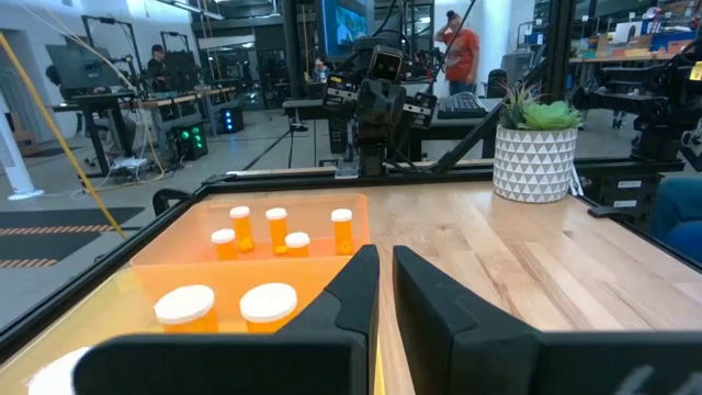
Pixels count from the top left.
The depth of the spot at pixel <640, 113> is 69.3 cm.
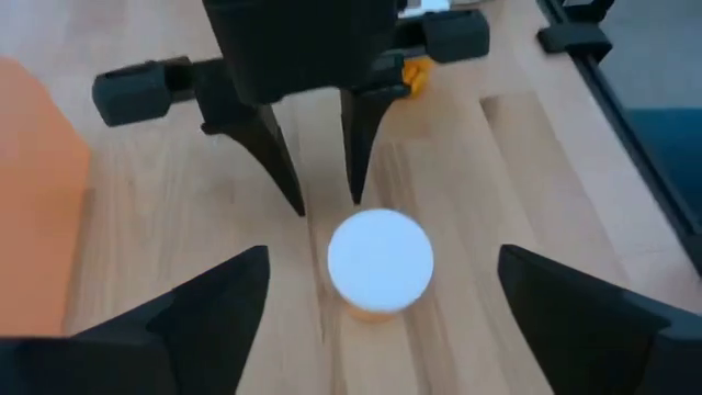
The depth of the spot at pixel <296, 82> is 11.4 cm.
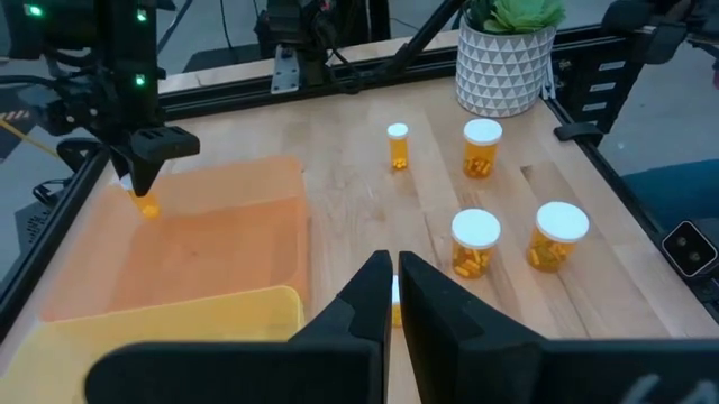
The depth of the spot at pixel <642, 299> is 34.4 cm.
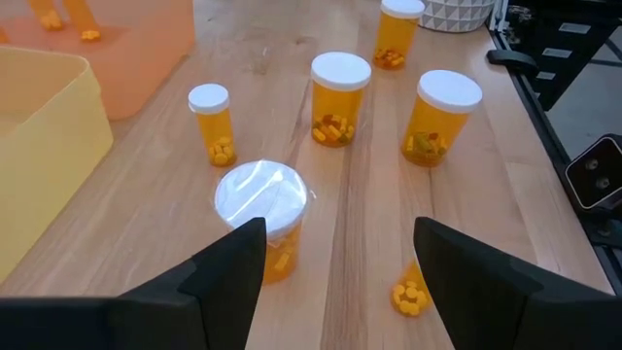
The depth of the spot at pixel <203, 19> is 41.3 cm.
